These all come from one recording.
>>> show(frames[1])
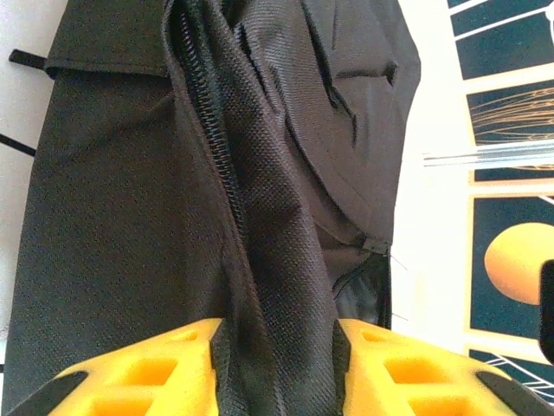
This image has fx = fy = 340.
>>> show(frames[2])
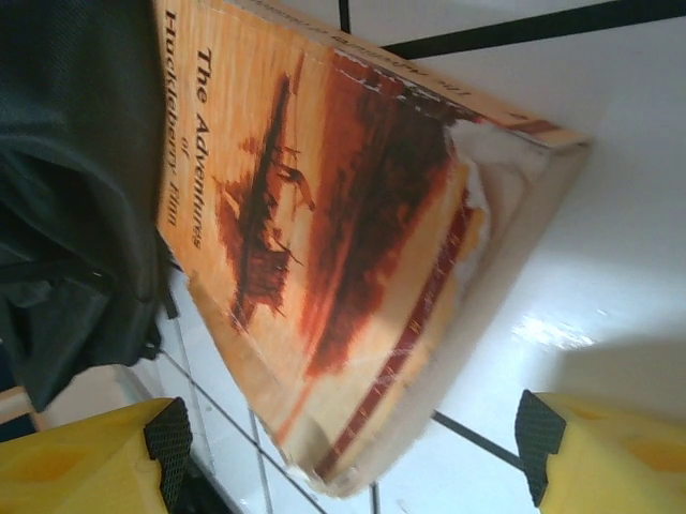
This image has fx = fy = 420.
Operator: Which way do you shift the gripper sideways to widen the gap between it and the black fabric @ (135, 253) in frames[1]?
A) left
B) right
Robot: B
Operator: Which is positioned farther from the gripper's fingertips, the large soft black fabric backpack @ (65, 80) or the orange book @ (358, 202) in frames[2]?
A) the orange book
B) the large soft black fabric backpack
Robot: B
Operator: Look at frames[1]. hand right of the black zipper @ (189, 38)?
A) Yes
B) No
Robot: A
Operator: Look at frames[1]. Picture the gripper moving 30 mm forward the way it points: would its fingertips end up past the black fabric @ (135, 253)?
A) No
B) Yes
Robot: A
